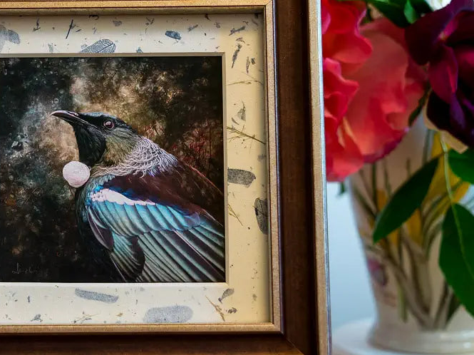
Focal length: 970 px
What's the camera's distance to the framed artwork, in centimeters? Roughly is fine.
44

